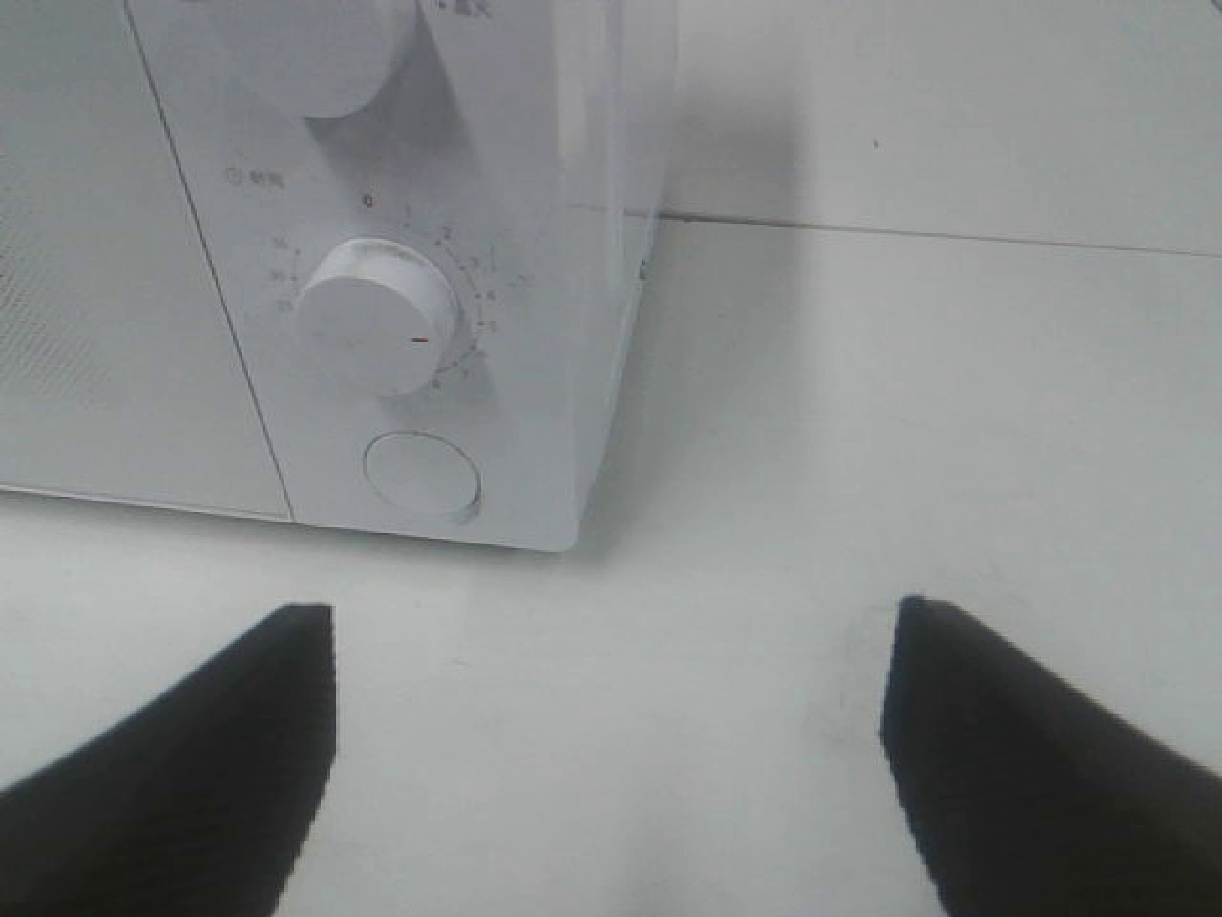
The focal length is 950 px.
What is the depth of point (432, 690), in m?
0.284
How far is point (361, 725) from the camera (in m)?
0.275
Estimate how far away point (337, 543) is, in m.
0.328
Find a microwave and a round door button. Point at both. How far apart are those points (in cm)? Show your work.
Microwave: at (325, 243), depth ≈ 23.6 cm
Round door button: at (422, 476), depth ≈ 28.7 cm
Difference in the image plane ≈ 6.2 cm
Depth difference = 28.7 − 23.6 = 5.1 cm
Straight-line distance = √(difference in the image plane² + depth difference²) = √(6.2² + 5.1²) = 8.0 cm
